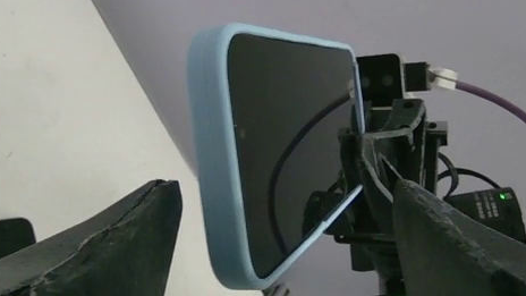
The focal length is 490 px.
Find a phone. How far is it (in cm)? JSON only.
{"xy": [273, 79], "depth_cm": 17.6}
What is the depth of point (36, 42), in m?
0.63
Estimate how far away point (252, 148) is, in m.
0.15
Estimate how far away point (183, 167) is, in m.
0.77
